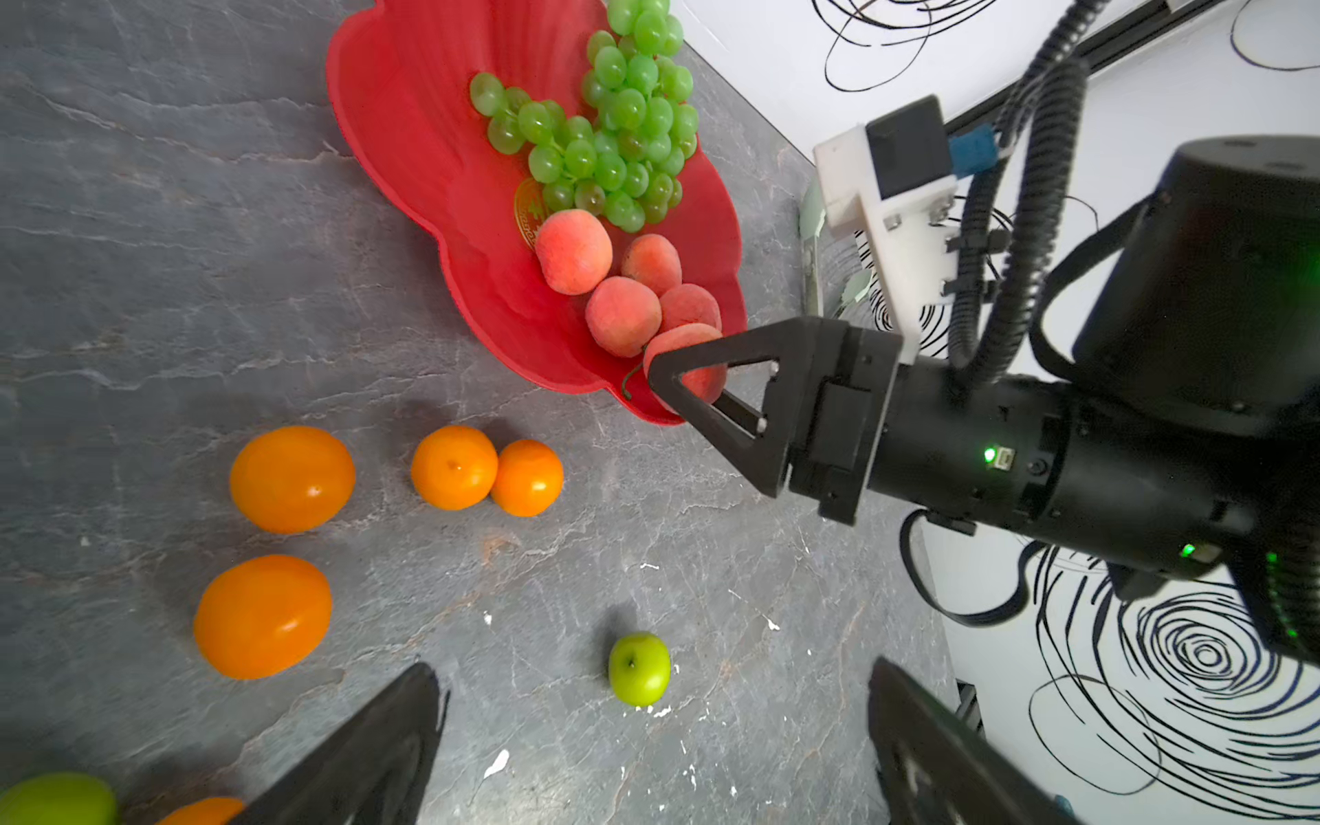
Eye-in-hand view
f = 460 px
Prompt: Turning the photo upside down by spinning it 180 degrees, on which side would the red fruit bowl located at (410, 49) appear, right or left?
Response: Right.

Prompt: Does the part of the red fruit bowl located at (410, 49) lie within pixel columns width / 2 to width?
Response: No.

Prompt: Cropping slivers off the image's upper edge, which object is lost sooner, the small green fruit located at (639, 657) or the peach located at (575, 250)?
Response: The peach.

